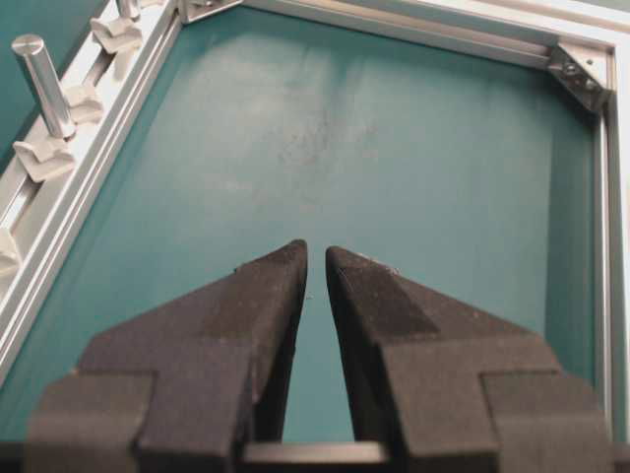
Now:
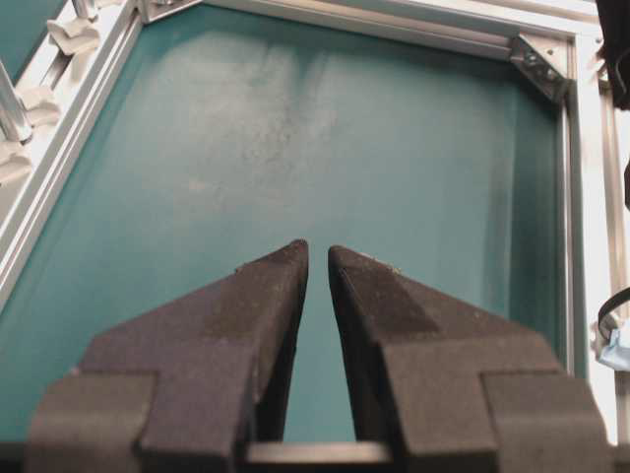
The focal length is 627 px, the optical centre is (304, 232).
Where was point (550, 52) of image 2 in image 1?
[590, 62]
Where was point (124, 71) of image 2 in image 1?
[163, 71]
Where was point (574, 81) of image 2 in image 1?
[613, 91]
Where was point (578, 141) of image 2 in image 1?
[617, 152]
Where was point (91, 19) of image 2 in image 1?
[133, 18]
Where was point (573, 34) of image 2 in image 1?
[613, 45]
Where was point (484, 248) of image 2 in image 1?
[520, 257]
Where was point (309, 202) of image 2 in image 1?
[345, 206]
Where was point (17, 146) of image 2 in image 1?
[61, 143]
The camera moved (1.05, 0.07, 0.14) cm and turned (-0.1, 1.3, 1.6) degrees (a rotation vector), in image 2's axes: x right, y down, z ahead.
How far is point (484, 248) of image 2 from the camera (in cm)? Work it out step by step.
Match in image 1: (520, 257)
Lens distortion: small
Without the rotation = (520, 257) rotated by (0.1, -1.3, -1.6) degrees = (505, 250)
Shift in x = 505 - 484 = 21 px
Pixels from centre = 505 - 304 = 201 px
Depth = (focal length * move right - pixels from centre * move ahead) / shift = (627 * 1.05 - 201 * 0.14) / 21 = (658.35 - 28.14) / 21 = 630.21 / 21 = 30.0 cm
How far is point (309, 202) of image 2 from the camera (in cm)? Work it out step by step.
Match in image 1: (345, 206)
Lens distortion: small
Without the rotation = (345, 206) rotated by (0.1, -1.3, -1.6) degrees = (330, 204)
Shift in x = 330 - 309 = 21 px
Pixels from centre = 330 - 304 = 26 px
Depth = (focal length * move right - pixels from centre * move ahead) / shift = (627 * 1.05 - 26 * 0.14) / 21 = (658.35 - 3.64) / 21 = 654.71 / 21 = 31.2 cm
